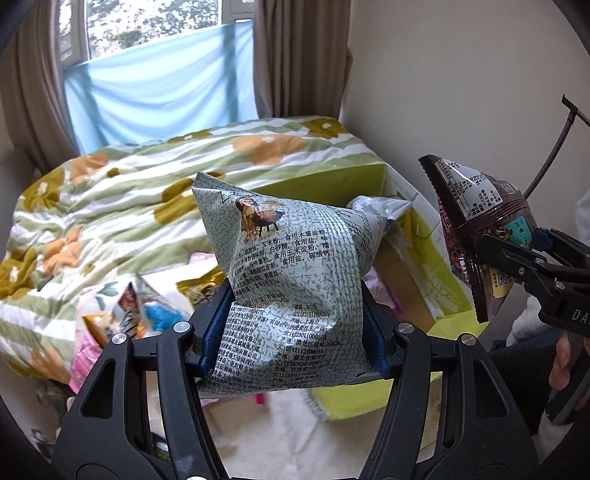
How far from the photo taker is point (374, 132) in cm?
110.6

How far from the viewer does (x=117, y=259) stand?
547 millimetres

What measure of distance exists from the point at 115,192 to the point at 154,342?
942 mm

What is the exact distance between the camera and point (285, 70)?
105.7 cm

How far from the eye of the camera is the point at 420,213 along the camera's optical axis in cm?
31.9

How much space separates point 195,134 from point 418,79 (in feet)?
3.661

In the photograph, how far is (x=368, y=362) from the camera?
0.253 ft

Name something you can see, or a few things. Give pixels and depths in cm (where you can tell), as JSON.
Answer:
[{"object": "white tabletop", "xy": [280, 435]}, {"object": "floral duvet", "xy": [110, 192], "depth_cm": 69.5}, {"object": "grey-green snack bag", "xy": [291, 291], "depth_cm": 7.8}]

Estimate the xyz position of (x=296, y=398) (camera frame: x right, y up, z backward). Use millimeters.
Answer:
(2, -229, -238)

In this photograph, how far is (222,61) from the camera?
104.2cm

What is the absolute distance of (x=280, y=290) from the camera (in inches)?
3.13

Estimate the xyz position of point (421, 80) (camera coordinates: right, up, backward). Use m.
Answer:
(0.524, 0.601, -0.691)

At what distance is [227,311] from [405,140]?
42.45 inches

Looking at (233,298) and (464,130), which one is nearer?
(233,298)

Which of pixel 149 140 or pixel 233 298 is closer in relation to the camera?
pixel 233 298

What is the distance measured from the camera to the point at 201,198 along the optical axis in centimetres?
11.0

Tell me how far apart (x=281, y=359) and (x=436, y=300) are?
33.3 cm

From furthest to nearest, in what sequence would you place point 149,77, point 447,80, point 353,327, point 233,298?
point 149,77 → point 447,80 → point 233,298 → point 353,327
